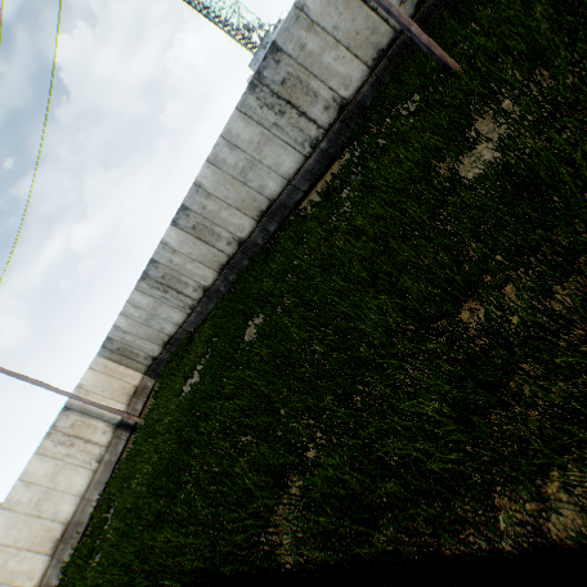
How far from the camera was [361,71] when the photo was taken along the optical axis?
40.3ft

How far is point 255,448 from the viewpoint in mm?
7817

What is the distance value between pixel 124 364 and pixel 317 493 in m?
23.7

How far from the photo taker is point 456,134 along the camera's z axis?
6.81m

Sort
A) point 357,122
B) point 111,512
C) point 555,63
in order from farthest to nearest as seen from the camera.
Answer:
point 111,512, point 357,122, point 555,63

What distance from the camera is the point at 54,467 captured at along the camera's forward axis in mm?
21837

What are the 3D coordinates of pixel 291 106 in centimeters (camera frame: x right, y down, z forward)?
(-4, -623, 1343)

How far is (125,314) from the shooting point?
74.4 ft

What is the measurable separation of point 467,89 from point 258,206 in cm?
1049

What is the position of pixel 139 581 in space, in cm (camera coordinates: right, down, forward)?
(-335, 634, 991)

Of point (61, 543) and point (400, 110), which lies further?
point (61, 543)

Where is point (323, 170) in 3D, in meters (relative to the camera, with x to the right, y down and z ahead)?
(1.19, -4.75, 15.58)

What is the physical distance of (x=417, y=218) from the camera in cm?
609

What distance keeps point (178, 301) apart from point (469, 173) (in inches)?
688

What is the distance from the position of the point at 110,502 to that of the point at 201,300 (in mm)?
9134

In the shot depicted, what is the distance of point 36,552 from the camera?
65.2 feet

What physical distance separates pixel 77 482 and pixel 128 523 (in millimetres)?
10190

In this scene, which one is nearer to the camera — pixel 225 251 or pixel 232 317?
pixel 232 317

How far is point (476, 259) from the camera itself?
4759 mm

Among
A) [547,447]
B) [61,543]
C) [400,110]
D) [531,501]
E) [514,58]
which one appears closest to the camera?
[547,447]

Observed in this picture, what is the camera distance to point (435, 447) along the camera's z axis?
12.4 ft

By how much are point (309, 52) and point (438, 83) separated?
5137mm

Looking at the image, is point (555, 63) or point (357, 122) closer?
point (555, 63)
